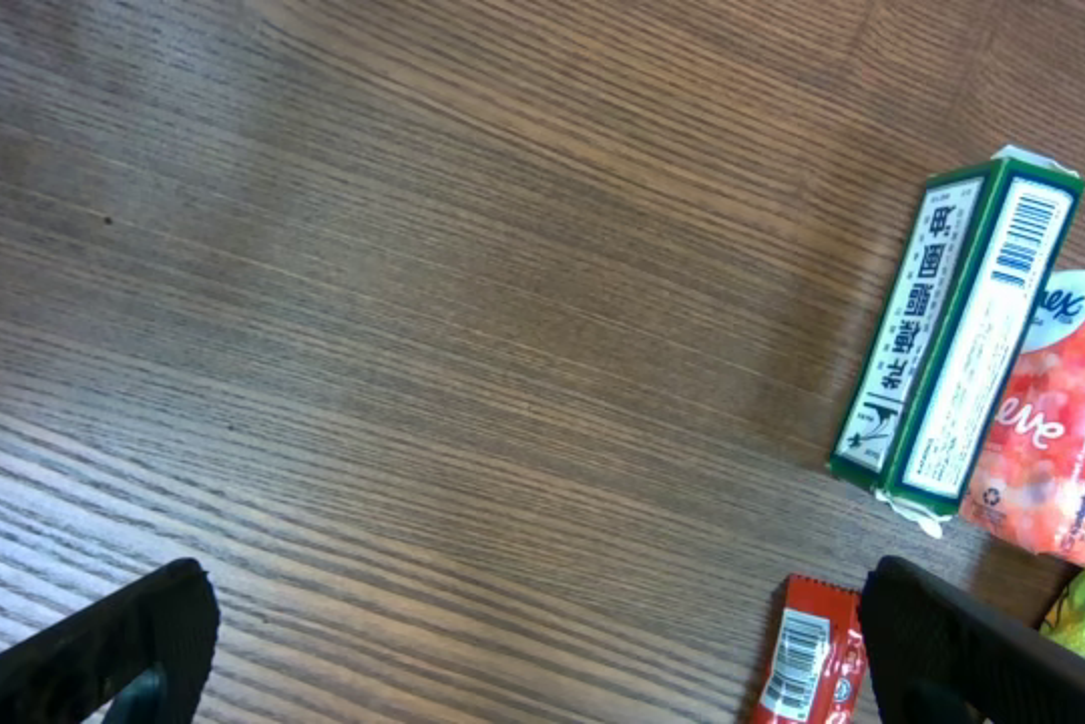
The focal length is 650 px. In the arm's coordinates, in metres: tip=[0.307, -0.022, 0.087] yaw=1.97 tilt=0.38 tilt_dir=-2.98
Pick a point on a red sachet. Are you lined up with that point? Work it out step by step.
Red sachet: at (818, 656)
Spot straight below the gripper: (507, 448)
Offset right in the picture ≈ 0.098 m
Offset up in the picture ≈ -0.067 m
Picture right, in the arm's axes = (cos(yaw), sin(yaw)) = (cos(1.97), sin(1.97)) = (-0.389, 0.921)
Picture up, in the arm's axes = (-sin(yaw), cos(yaw)) = (-0.921, -0.389)
Move = offset right × picture right + offset up × picture up = 0.098 × (-0.389, 0.921) + (-0.067) × (-0.921, -0.389) = (0.024, 0.116) m
Target = tip + move = (0.307, -0.022) + (0.024, 0.116) = (0.331, 0.094) m
Length of the move = √(0.024² + 0.116²) = 0.118 m
Lined up (within 0.02 m)? 0.118 ≥ 0.02, so no
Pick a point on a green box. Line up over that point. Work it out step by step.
Green box: at (997, 208)
Spot straight below the gripper: (507, 448)
Offset right in the picture ≈ 0.124 m
Offset up in the picture ≈ 0.068 m
Picture right, in the arm's axes = (cos(yaw), sin(yaw)) = (cos(1.97), sin(1.97)) = (-0.389, 0.921)
Picture up, in the arm's axes = (-sin(yaw), cos(yaw)) = (-0.921, -0.389)
Move = offset right × picture right + offset up × picture up = 0.124 × (-0.389, 0.921) + 0.068 × (-0.921, -0.389) = (-0.111, 0.088) m
Target = tip + move = (0.307, -0.022) + (-0.111, 0.088) = (0.196, 0.066) m
Length of the move = √((-0.111)² + 0.088²) = 0.142 m
Lined up to begin with (within 0.02 m)? 0.142 ≥ 0.02, so no
